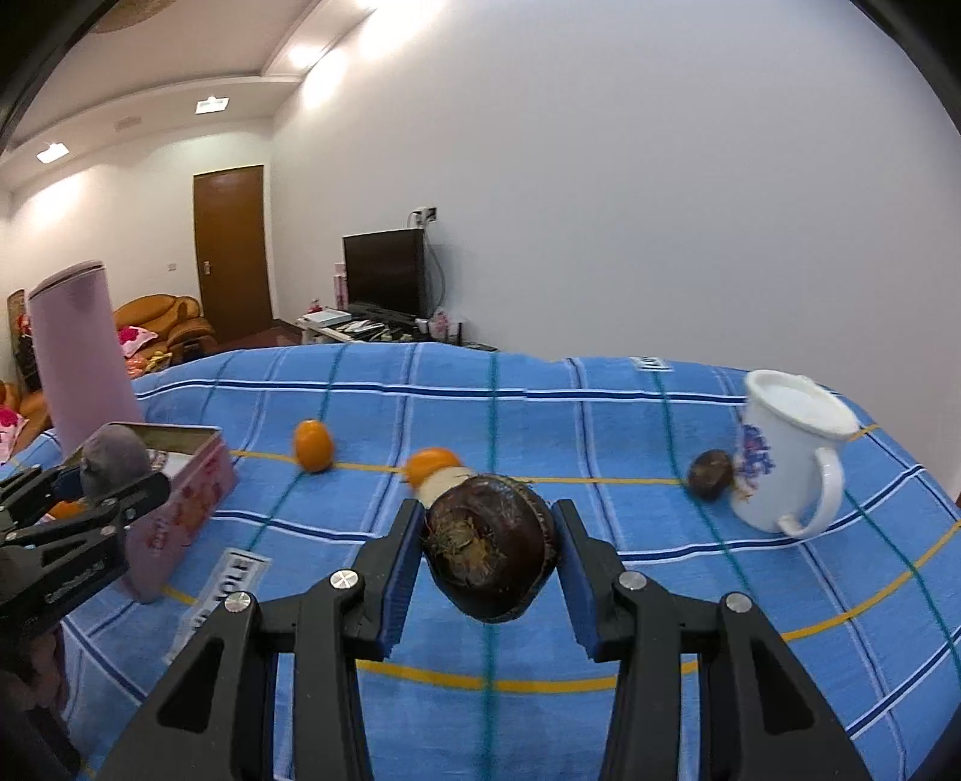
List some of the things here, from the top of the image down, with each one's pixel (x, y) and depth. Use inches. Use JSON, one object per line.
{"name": "brown wooden door", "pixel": [231, 261], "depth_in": 127.6}
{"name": "black television", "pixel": [385, 270], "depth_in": 71.9}
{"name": "small orange fruit", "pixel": [313, 445], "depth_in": 10.6}
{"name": "small orange fruit", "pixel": [425, 462], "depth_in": 9.6}
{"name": "cream round object", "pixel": [445, 479], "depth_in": 8.5}

